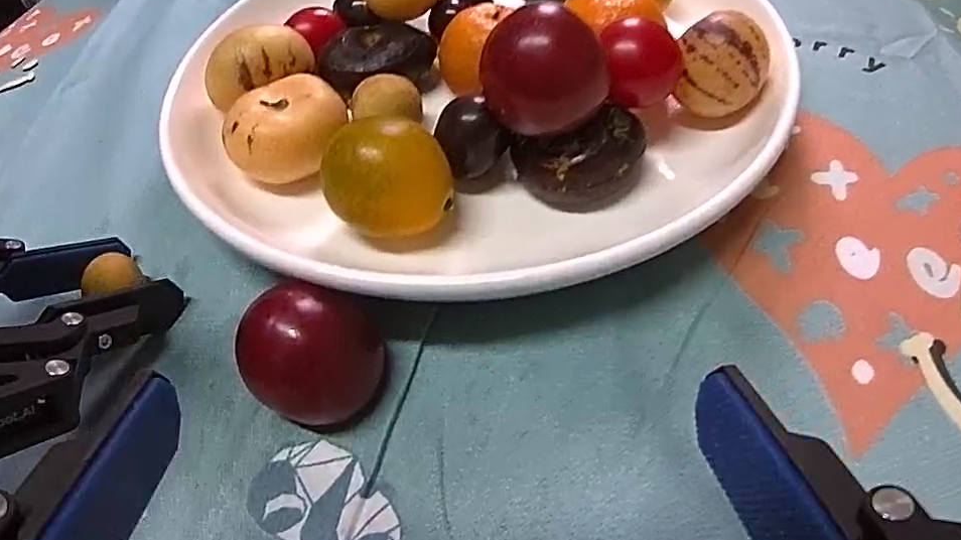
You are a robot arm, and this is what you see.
The width across the red plum @ (309, 354) works out to 4.3 cm.
